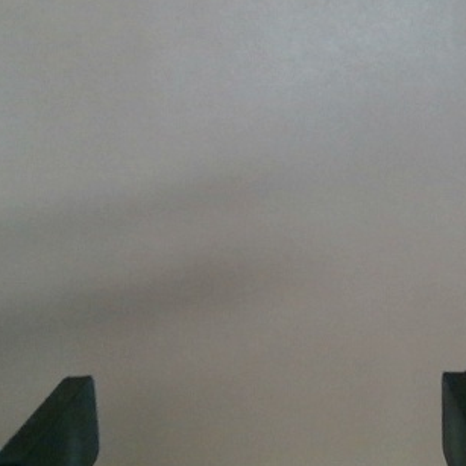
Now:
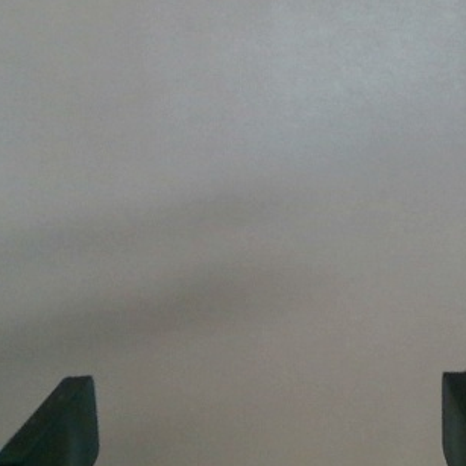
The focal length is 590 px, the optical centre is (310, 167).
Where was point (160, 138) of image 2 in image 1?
[158, 95]
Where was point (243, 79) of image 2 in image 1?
[240, 37]
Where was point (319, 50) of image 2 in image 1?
[315, 9]
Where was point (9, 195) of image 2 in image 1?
[10, 150]
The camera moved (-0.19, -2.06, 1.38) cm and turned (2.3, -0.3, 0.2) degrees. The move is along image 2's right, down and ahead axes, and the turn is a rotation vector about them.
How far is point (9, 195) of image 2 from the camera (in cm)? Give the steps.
Same point in image 1: (10, 150)
Lens distortion: small
With the camera's turn undone = (10, 150) rotated by (-2.3, 0.3, -0.2) degrees = (14, 175)
Shift in y = 175 - 195 = -20 px
Pixels from centre = 175 - 167 = 8 px
Depth = (focal length * move down - pixels from centre * move ahead) / shift = (590 * (-2.06) - 8 * 1.38) / (-20) = (-1215.4 - 11.04) / (-20) = -1226.44 / (-20) = 61.3 cm
